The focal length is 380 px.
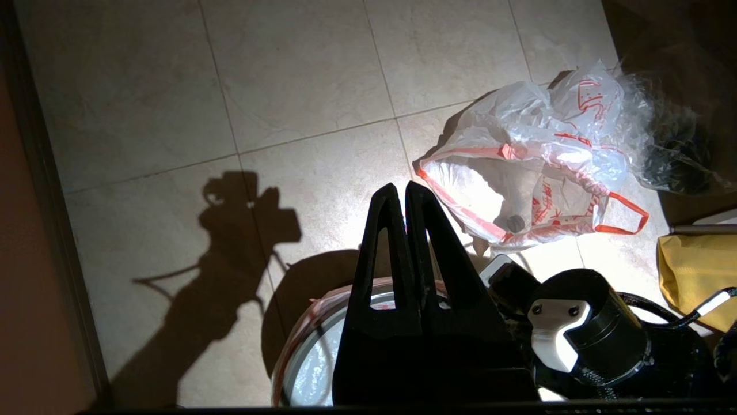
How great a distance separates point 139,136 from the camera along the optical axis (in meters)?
0.677

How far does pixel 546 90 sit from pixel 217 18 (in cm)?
62.5

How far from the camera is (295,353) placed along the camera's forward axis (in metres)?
0.402

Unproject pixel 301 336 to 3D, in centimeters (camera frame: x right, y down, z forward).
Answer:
(-7.2, 13.5, 40.7)

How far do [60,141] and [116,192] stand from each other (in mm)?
137

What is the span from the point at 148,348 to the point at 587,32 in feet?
3.304

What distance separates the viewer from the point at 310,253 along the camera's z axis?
0.685 metres

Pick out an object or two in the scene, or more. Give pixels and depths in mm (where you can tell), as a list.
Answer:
- full trash bag (535, 178)
- yellow bag (691, 271): 648 mm

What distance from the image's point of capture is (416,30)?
28.08 inches

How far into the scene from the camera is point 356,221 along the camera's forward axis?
0.695m

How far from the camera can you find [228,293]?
67.1 centimetres

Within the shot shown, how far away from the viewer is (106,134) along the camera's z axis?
67.4cm

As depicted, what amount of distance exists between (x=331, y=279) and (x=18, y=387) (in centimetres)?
44.6

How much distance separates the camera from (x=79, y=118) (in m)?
0.674

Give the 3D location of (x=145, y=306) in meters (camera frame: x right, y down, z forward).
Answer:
(-0.391, 0.166, 0.658)
